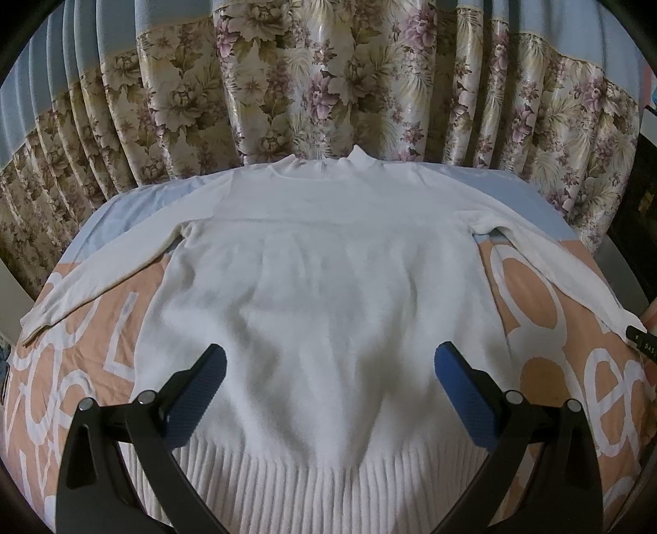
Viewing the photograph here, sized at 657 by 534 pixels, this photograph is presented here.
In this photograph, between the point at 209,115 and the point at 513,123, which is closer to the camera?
the point at 513,123

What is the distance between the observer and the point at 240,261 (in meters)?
0.27

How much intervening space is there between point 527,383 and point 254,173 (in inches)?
19.13

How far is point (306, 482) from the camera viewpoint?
0.410ft

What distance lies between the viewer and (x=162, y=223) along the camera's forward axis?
1.115 feet

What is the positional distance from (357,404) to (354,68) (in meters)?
0.65

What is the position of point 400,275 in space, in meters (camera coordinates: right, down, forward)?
(0.071, 0.006, 0.245)

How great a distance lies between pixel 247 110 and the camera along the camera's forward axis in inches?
20.54

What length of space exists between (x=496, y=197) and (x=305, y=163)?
352 millimetres

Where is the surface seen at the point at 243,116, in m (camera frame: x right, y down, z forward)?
(-0.217, -0.387, 0.527)

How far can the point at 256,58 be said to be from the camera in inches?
17.16

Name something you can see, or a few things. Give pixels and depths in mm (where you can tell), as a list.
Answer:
- small stand-up collar (328,166): 417 mm
- ribbed band (328,484)
- sweater (328,279): 247 mm
- bed cover (103,328)
- flowery curtain (328,82): 435 mm

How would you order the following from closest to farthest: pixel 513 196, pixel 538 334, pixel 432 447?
pixel 432 447, pixel 538 334, pixel 513 196

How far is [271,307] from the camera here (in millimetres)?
223

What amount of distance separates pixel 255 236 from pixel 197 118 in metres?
0.53

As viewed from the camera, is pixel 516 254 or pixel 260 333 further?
pixel 516 254

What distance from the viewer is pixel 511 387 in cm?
15.6

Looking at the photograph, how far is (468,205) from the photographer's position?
33.6 cm
